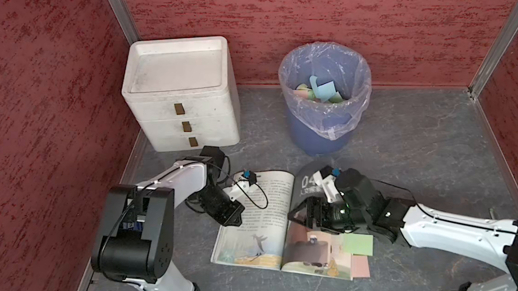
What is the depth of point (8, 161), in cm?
63.7
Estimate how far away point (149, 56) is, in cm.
97.3
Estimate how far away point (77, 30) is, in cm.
83.0
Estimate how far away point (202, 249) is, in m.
0.863
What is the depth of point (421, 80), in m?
1.261
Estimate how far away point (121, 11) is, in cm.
99.7
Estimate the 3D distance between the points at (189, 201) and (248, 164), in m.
0.297
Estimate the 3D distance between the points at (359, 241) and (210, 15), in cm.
78.9
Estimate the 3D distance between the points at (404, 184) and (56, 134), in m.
0.908
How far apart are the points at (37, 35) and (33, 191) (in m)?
0.328
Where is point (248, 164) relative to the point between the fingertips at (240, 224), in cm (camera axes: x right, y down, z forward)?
0.0, -14.4, 13.2
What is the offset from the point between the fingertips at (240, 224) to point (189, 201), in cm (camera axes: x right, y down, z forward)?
-8.8, -10.0, -14.8
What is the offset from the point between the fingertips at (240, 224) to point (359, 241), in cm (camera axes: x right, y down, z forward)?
31.4, 3.3, -3.1
